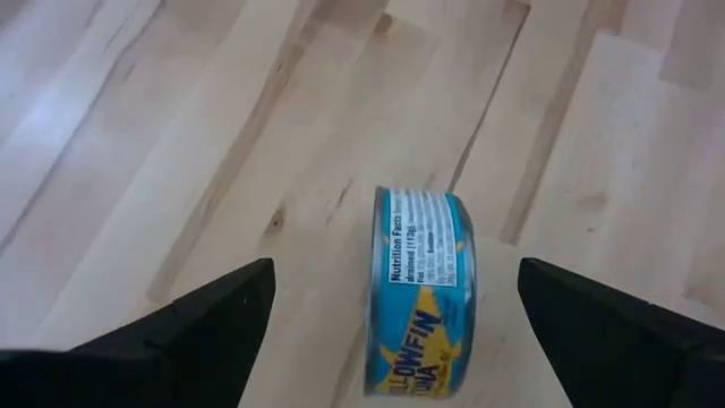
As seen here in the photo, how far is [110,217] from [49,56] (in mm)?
126

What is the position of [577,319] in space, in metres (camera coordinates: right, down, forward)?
(0.047, 0.025, 0.081)

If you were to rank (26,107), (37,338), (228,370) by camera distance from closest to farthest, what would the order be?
(228,370) → (37,338) → (26,107)

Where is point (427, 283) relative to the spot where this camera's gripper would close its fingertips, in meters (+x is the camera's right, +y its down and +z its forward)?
(0.010, 0.005, 0.008)

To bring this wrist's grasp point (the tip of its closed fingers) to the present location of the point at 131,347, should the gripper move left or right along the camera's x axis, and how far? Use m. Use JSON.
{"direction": "left", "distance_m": 0.047}

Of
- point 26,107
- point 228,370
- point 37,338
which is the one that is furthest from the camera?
point 26,107

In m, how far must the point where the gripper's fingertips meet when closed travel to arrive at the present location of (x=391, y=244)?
0.015

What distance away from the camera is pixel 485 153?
0.707 ft

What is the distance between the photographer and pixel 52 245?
0.209 meters

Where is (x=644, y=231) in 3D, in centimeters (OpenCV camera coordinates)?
(15.4, 1.3, 20.1)

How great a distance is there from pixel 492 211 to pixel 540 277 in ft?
0.382

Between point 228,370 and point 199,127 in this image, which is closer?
point 228,370

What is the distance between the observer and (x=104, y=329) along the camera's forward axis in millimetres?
197

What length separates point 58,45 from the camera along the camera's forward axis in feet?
0.796

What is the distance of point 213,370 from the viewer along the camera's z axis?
0.073 m

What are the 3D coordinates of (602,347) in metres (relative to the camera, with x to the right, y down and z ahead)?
(0.048, 0.028, 0.074)

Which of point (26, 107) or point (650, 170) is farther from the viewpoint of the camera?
point (26, 107)

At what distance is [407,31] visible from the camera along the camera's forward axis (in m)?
0.238

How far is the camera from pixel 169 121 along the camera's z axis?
0.743 feet

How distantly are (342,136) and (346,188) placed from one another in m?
0.033

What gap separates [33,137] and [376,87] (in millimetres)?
216

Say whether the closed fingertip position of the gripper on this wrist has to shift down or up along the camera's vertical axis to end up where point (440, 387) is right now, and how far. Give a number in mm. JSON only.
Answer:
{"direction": "down", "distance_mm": 40}

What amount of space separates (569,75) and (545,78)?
0.015m

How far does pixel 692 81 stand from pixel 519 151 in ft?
0.392

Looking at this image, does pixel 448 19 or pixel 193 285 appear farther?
pixel 448 19

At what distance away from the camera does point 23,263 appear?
0.207 metres

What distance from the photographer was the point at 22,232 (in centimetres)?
21.1
